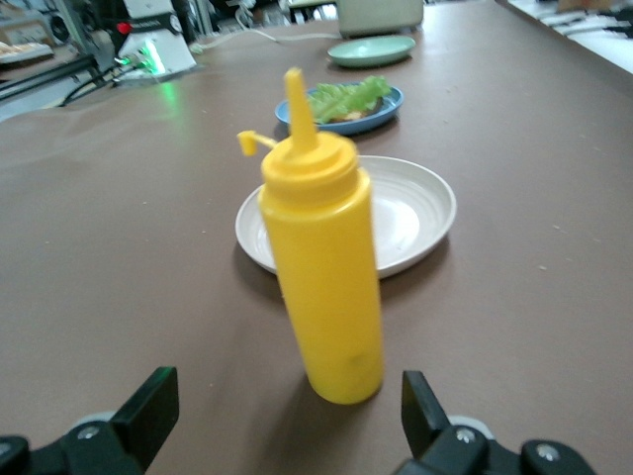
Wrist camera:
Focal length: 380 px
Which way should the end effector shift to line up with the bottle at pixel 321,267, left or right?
right
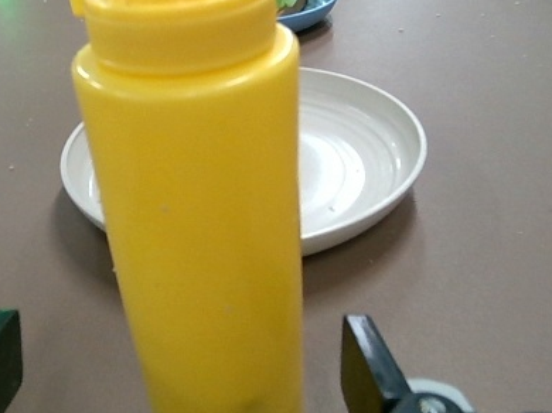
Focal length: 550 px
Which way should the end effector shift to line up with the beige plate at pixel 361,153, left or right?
right
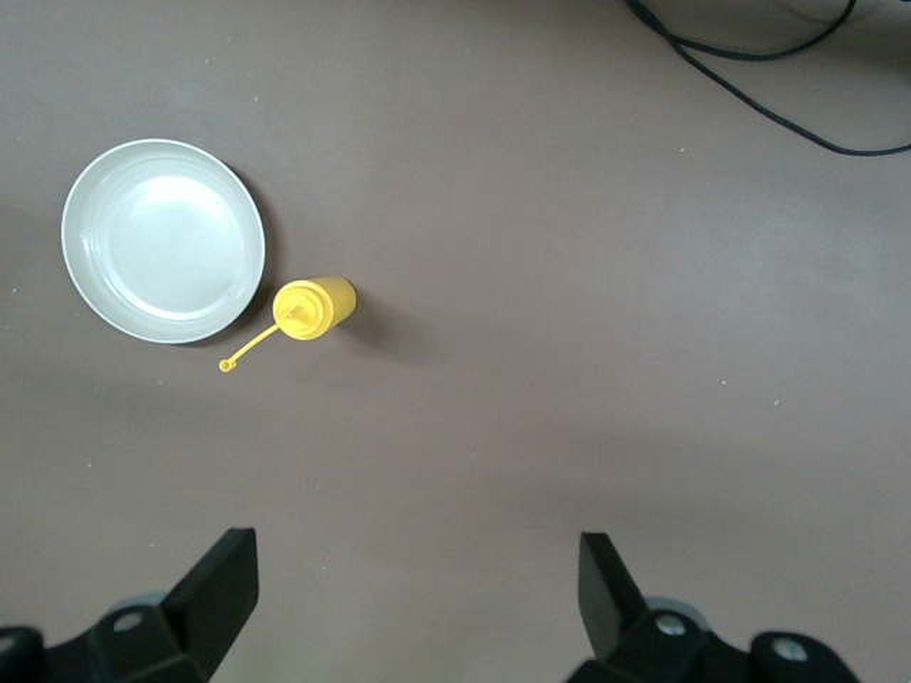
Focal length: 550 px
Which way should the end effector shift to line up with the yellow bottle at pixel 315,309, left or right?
left
